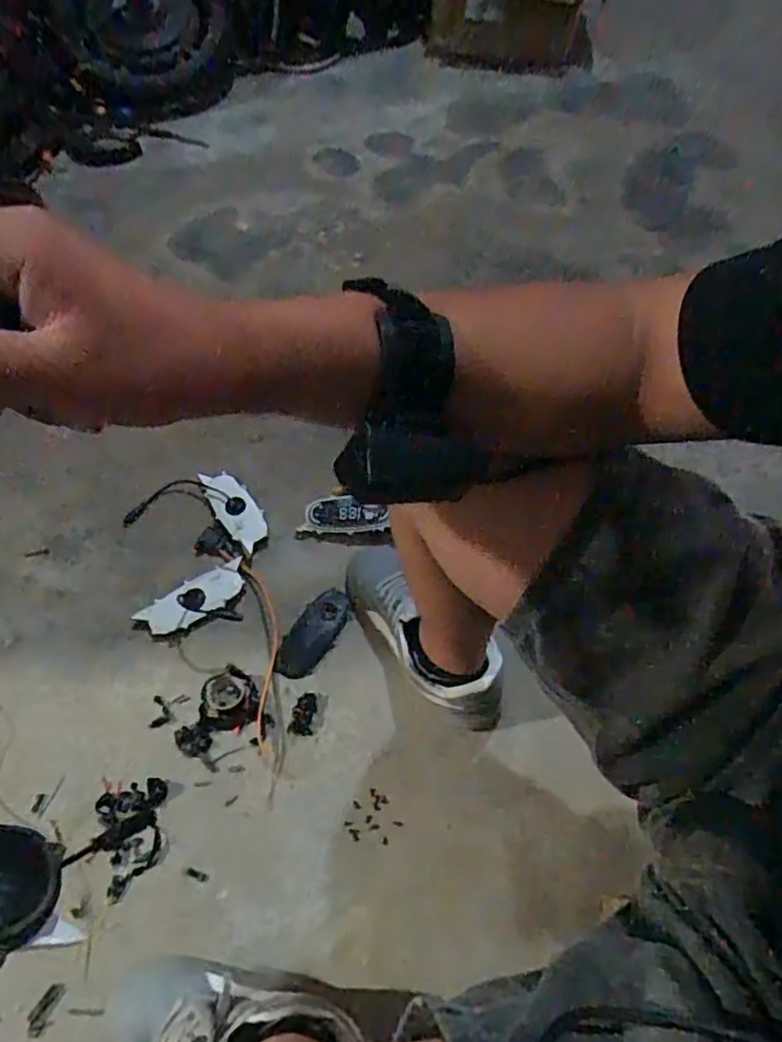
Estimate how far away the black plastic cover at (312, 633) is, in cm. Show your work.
Opposite edges: (344, 592), (283, 676)
Real size ≈ 13.7 cm
Size in pixels = √((344 - 283)² + (676 - 592)²) = 104 px
Focal length ≈ 640 px
Distance from the camera = focal length · real size / size in pixels = 640 · 13.7 / 104 = 84.3 cm
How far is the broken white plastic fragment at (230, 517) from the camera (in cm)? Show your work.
Opposite edges: (197, 474), (253, 552)
Real size ≈ 13.8 cm
Size in pixels = √((253 - 197)² + (552 - 474)²) = 96 px
Distance from the camera = focal length · real size / size in pixels = 640 · 13.8 / 96 = 92.0 cm
